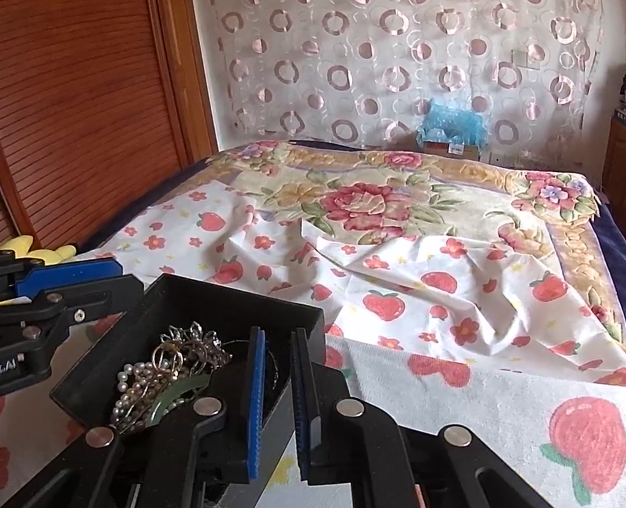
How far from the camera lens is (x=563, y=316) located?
0.472 meters

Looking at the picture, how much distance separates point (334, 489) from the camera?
16.2 centimetres

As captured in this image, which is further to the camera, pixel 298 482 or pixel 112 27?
pixel 112 27

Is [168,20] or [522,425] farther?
[168,20]

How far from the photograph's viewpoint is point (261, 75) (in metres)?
1.899

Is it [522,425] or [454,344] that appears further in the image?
[454,344]

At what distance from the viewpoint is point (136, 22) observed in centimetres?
86.1

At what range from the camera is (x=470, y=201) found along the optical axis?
0.968 m

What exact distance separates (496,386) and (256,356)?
188mm

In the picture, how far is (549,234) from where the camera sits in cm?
81.5

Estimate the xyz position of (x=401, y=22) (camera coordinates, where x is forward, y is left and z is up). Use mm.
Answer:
(1480, -497, 1199)

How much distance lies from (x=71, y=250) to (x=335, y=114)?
1615 millimetres

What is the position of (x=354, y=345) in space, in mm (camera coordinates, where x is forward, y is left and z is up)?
(248, -32, -67)

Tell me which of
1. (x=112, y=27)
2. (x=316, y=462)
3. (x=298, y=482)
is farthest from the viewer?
(x=112, y=27)

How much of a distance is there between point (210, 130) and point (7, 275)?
2.259 metres

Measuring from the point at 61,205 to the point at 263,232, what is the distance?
588mm

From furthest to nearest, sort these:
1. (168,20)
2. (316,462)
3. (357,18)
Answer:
(357,18), (168,20), (316,462)

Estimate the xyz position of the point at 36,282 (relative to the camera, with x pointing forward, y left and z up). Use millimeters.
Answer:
(128, 133, -14)

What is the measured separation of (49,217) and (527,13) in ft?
7.207

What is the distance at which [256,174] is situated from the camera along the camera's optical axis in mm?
1159

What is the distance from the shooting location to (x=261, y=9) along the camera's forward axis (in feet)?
5.370

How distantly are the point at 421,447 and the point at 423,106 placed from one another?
195.8 cm

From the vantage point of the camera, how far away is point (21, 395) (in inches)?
7.94
